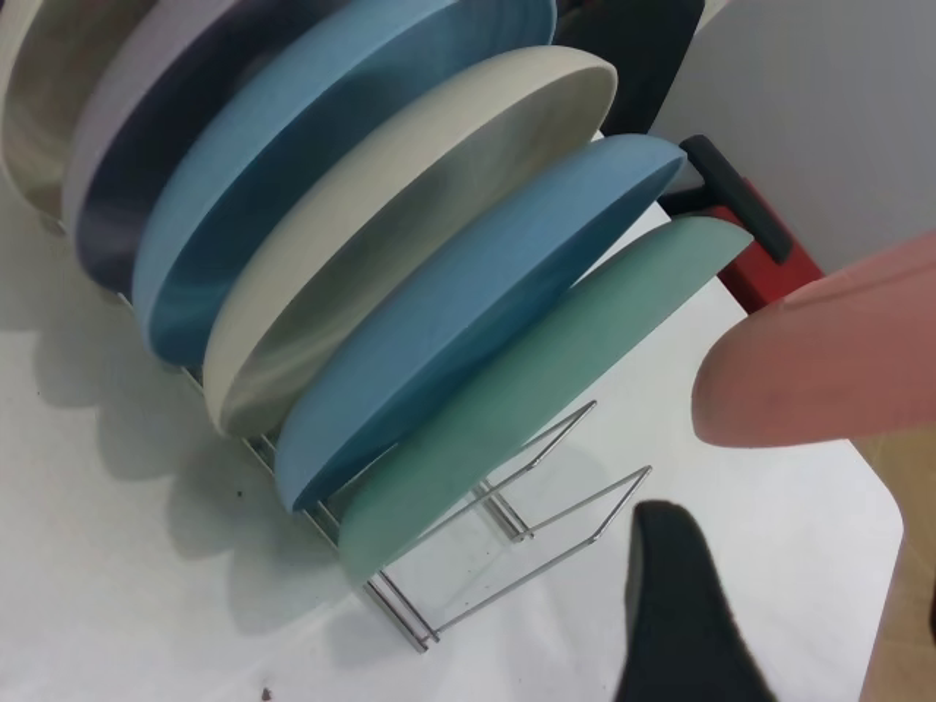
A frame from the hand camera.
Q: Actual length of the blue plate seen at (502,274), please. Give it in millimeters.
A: 178 millimetres
